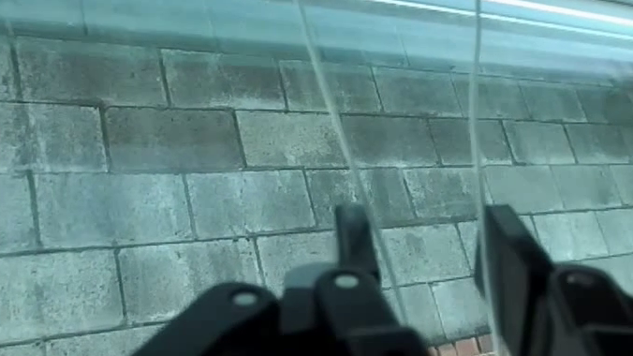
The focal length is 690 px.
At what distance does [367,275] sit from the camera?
0.130 metres

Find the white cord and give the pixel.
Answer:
(477,28)

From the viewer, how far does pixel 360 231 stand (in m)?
0.152

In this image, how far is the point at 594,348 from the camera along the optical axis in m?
0.100

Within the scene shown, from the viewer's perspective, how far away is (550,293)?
127mm

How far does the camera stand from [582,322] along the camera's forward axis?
0.112 meters

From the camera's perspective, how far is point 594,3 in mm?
539
